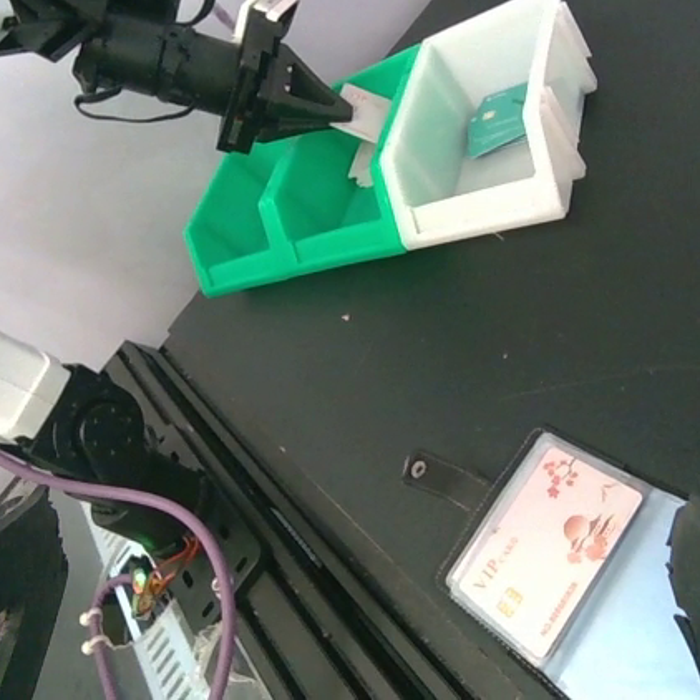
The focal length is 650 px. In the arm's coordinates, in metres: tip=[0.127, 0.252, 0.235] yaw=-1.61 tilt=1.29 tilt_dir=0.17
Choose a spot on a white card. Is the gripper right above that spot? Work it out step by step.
White card: pixel (554, 543)
Going straight down, the gripper lands: below the image
Error right in the image ≈ -0.048 m
Error up in the image ≈ 0.089 m
Image right, in the arm's axes = (cos(yaw), sin(yaw)) = (cos(-1.61), sin(-1.61)) = (-0.039, -0.999)
Image up, in the arm's axes = (-sin(yaw), cos(yaw)) = (0.999, -0.039)
Move = error right × image right + error up × image up = -0.048 × (-0.039, -0.999) + 0.089 × (0.999, -0.039) = (0.091, 0.044) m
Goal = tip + move = (0.127, 0.252) + (0.091, 0.044) = (0.218, 0.296) m
Distance to move = √(0.091² + 0.044²) = 0.101 m
Lined up (within 0.02 m)? 0.101 ≥ 0.02, so no
